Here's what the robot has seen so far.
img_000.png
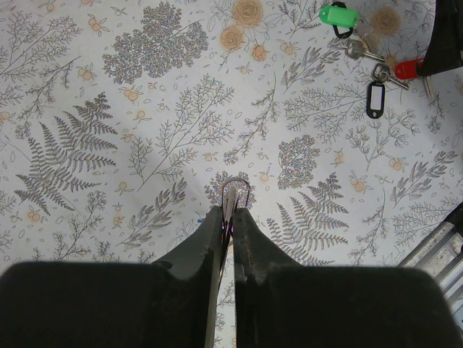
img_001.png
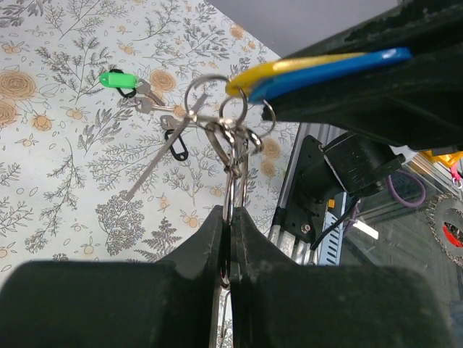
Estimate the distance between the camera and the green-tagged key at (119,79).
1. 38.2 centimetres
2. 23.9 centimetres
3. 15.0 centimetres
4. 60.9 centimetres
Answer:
1
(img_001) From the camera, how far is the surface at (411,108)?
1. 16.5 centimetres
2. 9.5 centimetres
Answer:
2
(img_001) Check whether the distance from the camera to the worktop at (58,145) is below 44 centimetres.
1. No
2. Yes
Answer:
2
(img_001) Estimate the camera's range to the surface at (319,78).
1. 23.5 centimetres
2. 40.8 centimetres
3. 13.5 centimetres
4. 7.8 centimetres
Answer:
4
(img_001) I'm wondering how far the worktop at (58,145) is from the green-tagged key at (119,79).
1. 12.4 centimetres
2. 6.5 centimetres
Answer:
1
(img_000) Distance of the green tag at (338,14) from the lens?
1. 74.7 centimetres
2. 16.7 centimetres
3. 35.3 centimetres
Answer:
3
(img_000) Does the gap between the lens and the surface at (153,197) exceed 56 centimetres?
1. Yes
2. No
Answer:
2
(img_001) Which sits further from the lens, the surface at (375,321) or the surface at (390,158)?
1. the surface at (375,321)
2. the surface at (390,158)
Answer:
2
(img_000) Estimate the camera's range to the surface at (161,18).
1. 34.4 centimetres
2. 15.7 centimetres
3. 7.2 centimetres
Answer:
1
